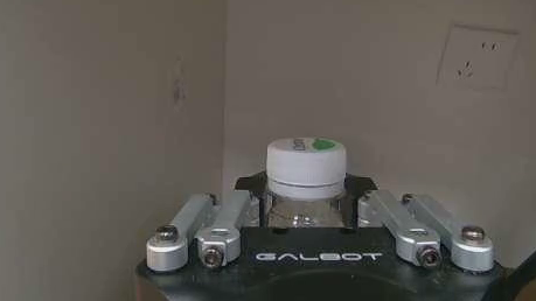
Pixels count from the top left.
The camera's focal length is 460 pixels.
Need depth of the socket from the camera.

roughly 55.6cm

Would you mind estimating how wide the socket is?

roughly 8.6cm

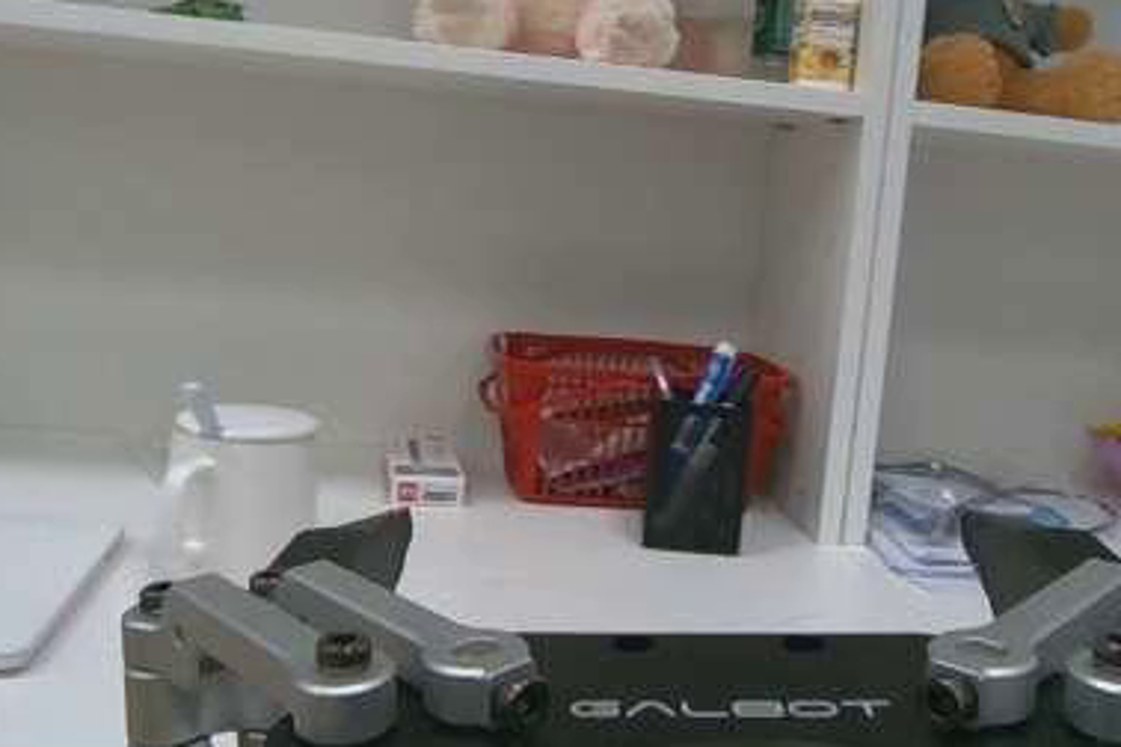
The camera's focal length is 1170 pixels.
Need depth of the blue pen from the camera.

roughly 89.2cm

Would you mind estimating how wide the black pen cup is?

roughly 6.9cm

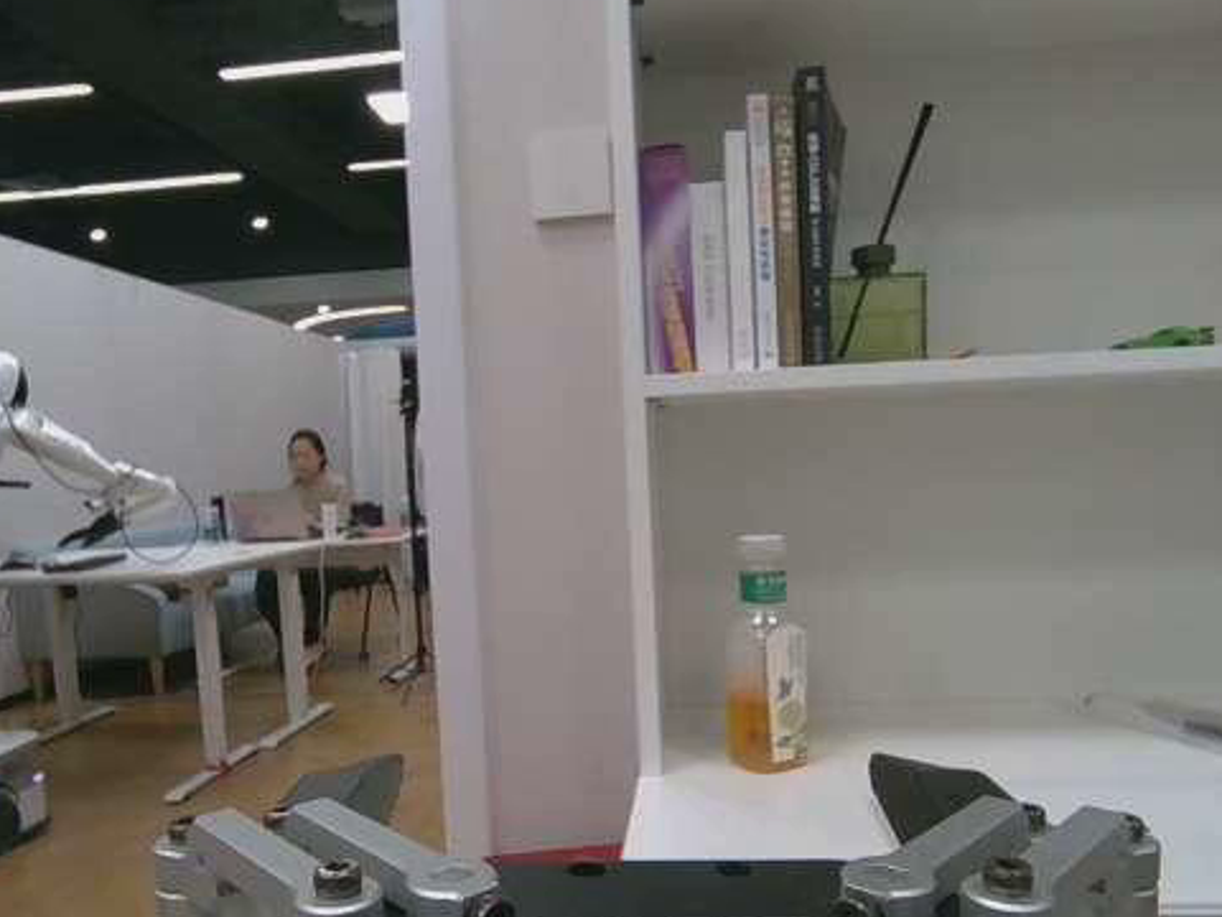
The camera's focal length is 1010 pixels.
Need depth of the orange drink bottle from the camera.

roughly 85.6cm

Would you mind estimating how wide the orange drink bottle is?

roughly 6.8cm

